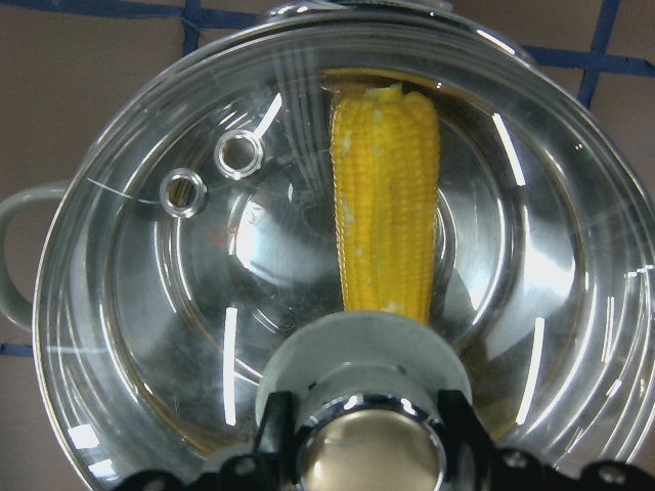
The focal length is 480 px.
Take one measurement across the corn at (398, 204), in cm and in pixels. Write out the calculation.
Actual size ≈ 4.7 cm
Opposite edges: (335, 204), (435, 204)
Size in pixels = 435 - 335 = 100 px
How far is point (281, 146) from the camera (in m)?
0.257
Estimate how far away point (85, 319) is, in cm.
19.8
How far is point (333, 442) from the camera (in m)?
0.129
